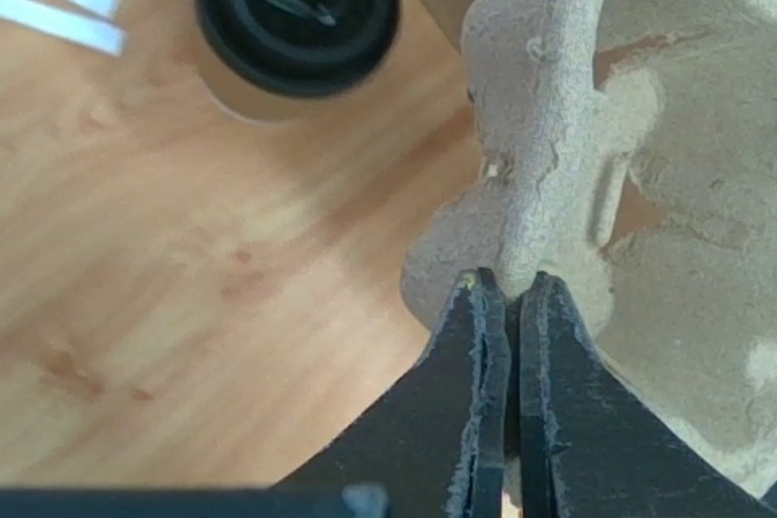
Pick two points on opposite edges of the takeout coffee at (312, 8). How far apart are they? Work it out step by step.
Actual span ≈ 8.5 cm
Endpoints: (197, 15), (399, 4)
Span in the image = √((399 − 197)² + (15 − 4)²) = 202 px
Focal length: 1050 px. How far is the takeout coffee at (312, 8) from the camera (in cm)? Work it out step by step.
Distance from the camera = focal length × actual span / span in the image = 1050 × 8.5 / 202 = 44.2 cm
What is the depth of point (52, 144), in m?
0.482
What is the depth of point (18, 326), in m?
0.457
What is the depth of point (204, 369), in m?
0.485
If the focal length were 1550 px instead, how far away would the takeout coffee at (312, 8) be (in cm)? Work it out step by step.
Distance from the camera = focal length × actual span / span in the image = 1550 × 8.5 / 202 = 65.2 cm
